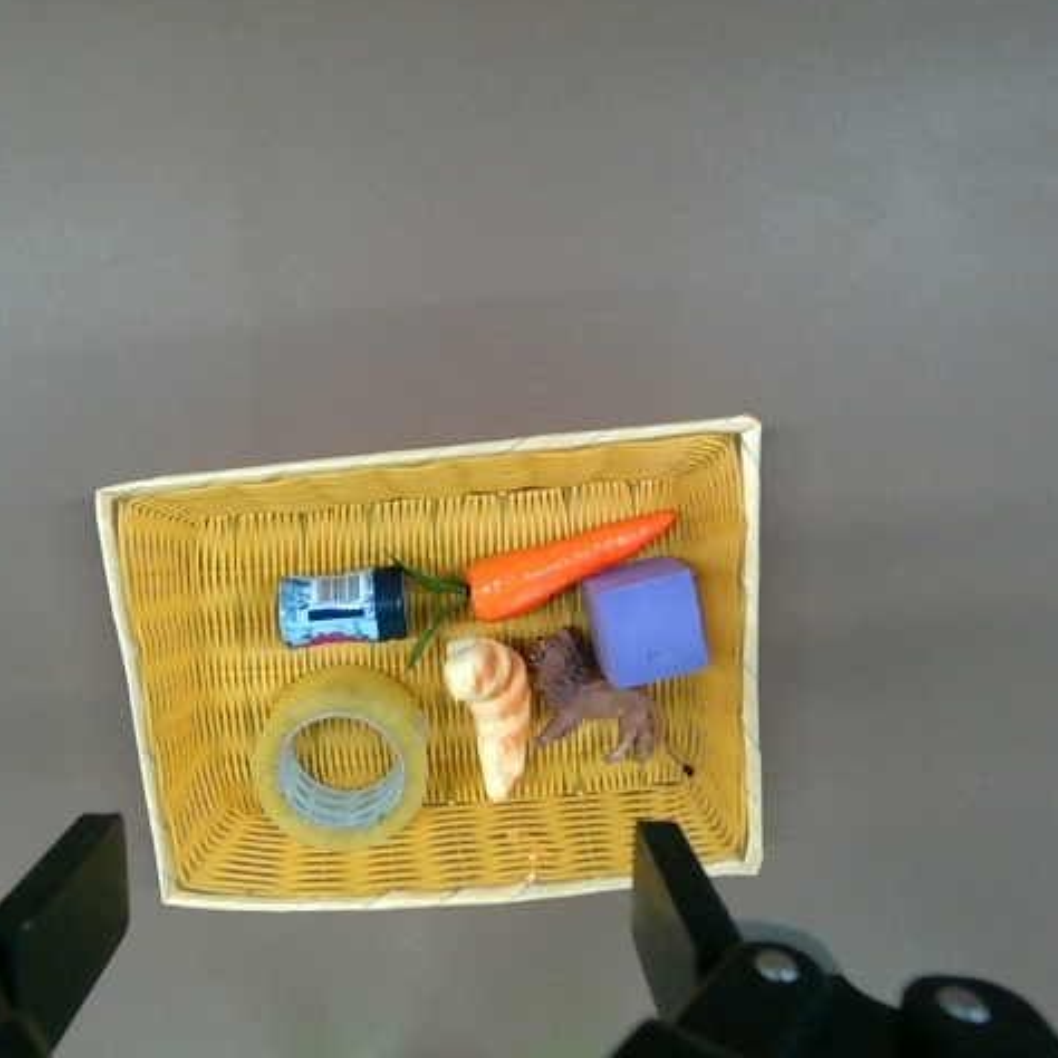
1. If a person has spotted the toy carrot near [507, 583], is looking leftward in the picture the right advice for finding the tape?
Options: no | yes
yes
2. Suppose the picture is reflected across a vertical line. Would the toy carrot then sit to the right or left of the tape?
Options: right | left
left
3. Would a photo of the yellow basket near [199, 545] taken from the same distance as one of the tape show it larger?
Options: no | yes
yes
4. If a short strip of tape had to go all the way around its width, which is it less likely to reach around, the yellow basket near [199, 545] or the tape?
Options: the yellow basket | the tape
the yellow basket
